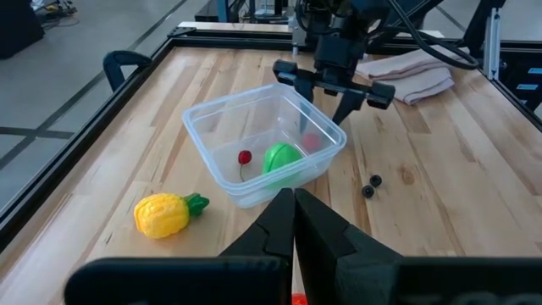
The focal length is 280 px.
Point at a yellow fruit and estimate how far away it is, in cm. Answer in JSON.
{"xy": [164, 211], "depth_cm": 29.0}
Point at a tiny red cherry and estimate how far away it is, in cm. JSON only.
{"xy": [246, 155], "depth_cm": 38.8}
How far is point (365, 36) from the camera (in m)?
0.374
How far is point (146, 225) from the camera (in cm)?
28.6
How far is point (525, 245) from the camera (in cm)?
30.4
